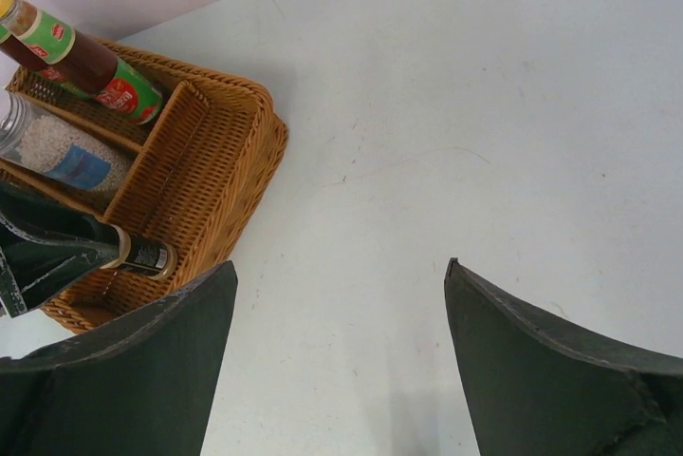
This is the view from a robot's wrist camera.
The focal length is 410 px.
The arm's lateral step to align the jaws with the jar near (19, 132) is 0.289 meters to the left.
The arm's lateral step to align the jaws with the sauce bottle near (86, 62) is 0.253 meters to the left.
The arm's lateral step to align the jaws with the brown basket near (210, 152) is 0.150 meters to the left.
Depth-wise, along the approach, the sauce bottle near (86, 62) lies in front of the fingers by 0.301 meters.
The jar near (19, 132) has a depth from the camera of 0.363 meters.
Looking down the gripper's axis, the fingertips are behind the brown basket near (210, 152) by 0.281 meters.
